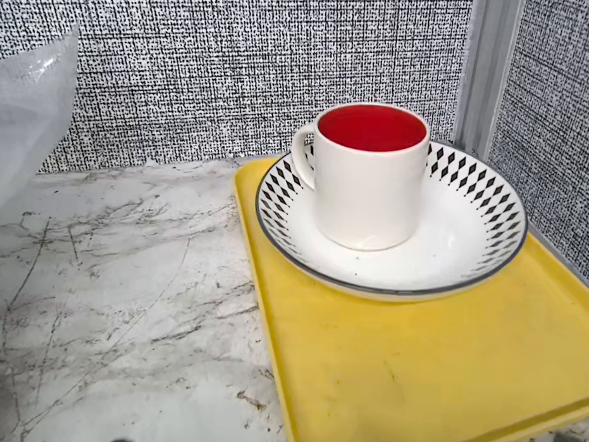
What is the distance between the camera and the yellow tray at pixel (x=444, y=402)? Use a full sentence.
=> In this image, the depth of the yellow tray at pixel (x=444, y=402) is roughly 22.8 cm.
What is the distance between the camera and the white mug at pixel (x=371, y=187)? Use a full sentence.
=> In this image, the depth of the white mug at pixel (x=371, y=187) is roughly 29.0 cm.
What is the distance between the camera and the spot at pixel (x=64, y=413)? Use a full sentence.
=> In this image, the depth of the spot at pixel (x=64, y=413) is roughly 24.6 cm.
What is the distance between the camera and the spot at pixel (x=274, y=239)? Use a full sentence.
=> In this image, the depth of the spot at pixel (x=274, y=239) is roughly 28.7 cm.
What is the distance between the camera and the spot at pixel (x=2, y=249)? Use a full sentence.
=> In this image, the depth of the spot at pixel (x=2, y=249) is roughly 37.3 cm.
